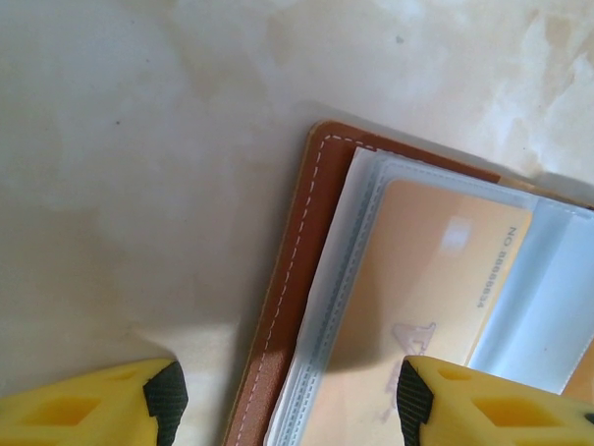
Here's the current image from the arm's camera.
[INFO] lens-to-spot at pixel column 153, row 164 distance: 0.072m
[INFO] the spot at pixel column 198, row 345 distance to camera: 0.090m
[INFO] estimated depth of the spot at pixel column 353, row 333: 0.093m
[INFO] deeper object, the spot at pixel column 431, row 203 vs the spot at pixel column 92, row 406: the spot at pixel column 431, row 203
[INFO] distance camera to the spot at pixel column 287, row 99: 0.079m
